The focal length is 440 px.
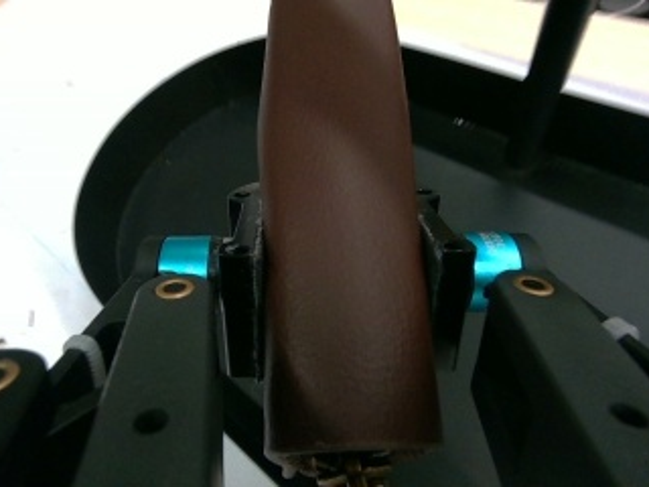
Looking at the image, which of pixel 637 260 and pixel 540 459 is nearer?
pixel 540 459

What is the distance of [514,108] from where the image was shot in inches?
6.42

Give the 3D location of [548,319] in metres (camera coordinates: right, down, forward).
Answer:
(0.035, 0.012, 0.071)

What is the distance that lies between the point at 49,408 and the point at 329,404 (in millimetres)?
44

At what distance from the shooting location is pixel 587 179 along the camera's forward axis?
0.164m

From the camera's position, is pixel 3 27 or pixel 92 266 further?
pixel 3 27

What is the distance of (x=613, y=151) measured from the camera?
156 millimetres

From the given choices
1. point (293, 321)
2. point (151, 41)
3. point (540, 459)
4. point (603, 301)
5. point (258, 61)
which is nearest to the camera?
point (540, 459)

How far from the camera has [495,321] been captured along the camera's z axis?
7.8 centimetres

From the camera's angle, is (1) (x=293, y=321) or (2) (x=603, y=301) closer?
(1) (x=293, y=321)

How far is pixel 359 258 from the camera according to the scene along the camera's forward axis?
85 mm

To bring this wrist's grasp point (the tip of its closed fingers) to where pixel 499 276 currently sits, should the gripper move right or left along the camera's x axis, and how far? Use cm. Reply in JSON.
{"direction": "right", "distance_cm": 3.0}

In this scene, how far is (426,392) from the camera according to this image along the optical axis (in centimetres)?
8.2

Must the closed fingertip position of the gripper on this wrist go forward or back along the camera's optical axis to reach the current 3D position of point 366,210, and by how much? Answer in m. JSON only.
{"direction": "back", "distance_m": 0.024}

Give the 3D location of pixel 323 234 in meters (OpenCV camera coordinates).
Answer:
(0.000, -0.002, 0.087)

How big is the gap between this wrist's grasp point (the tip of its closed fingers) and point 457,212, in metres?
0.077

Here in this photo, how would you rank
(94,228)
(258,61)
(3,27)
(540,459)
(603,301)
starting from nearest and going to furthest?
(540,459)
(603,301)
(94,228)
(258,61)
(3,27)

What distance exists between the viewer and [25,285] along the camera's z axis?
185 mm

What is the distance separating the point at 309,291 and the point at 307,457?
3.1 centimetres

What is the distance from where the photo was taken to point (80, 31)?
303 millimetres

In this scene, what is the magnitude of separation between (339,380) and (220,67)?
174mm

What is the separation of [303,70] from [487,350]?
0.069 m

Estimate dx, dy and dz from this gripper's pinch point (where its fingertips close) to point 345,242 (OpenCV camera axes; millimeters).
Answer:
(3, -9, -26)

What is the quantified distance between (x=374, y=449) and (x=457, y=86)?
14.5cm

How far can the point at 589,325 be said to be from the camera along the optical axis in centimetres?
6.9

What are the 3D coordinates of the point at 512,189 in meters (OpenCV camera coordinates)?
(0.069, -0.020, 0.169)
